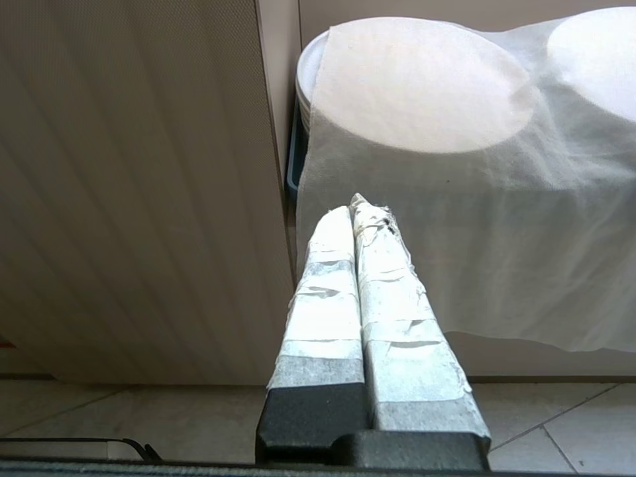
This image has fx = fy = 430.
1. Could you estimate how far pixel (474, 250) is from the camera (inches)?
around 16.4 in
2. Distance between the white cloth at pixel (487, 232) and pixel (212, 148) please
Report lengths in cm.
around 25.7 cm
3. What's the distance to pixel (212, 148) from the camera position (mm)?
around 321 mm
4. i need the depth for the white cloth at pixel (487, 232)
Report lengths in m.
around 0.397 m
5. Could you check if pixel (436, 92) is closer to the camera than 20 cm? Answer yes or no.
no
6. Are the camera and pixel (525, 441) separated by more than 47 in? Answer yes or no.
no
